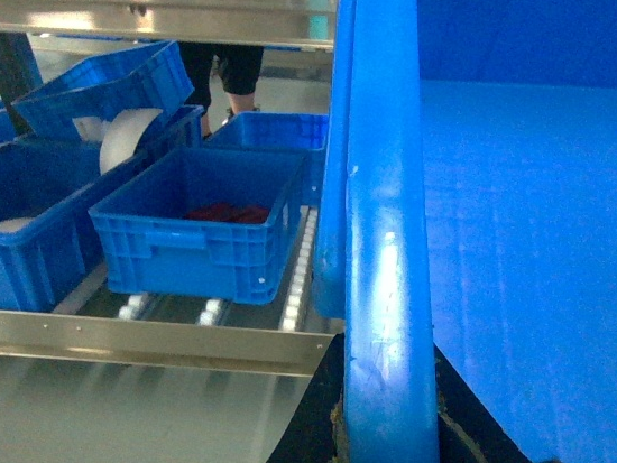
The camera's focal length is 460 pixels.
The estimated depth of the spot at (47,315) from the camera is 793 mm.
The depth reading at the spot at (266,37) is 546 mm.
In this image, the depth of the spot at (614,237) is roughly 259 mm.
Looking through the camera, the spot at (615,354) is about 226 mm away.
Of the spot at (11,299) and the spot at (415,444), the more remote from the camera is the spot at (11,299).
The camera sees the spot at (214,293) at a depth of 857 mm.
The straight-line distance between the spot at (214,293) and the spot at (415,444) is 819 mm.
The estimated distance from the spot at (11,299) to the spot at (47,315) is 61 mm.
